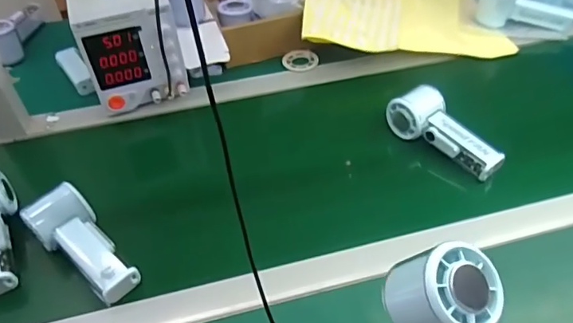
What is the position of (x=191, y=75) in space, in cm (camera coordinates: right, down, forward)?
(-15.2, -13.8, 77.6)

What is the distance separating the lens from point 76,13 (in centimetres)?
62.2

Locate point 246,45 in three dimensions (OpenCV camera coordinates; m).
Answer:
(-0.065, -0.189, 0.782)

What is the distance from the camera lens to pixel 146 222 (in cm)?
81.6

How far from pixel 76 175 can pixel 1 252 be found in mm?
235

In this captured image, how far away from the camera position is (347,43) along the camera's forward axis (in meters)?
0.712

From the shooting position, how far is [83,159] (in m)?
0.741

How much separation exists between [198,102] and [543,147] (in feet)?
2.064

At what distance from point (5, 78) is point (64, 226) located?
0.863ft

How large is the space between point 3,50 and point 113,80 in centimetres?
29.2

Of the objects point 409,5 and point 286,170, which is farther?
point 286,170

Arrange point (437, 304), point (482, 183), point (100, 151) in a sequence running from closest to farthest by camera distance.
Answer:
point (437, 304), point (482, 183), point (100, 151)

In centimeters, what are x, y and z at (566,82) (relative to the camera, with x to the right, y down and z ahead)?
(48.0, -13.5, 81.4)

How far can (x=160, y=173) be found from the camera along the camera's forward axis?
804 millimetres

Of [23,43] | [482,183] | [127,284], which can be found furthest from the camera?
[23,43]

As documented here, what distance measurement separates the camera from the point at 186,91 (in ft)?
2.361

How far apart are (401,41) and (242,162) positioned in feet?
1.203

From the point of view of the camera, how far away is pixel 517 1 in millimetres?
818

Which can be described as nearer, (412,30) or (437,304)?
(437,304)

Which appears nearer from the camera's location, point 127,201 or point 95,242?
point 95,242

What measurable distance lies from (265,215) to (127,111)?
357 mm

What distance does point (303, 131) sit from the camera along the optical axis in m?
0.943

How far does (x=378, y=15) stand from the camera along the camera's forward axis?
781 millimetres
